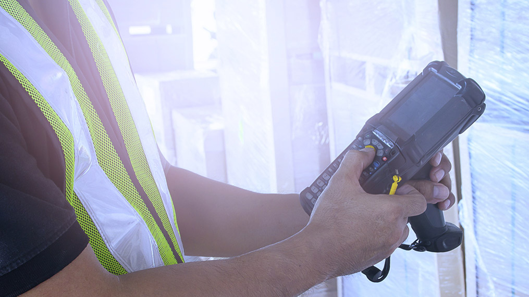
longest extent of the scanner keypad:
10.7cm
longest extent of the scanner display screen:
7.3cm
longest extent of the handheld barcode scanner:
23.7cm
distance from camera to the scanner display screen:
83.5cm
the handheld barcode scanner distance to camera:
82.4cm
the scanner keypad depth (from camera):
85.1cm
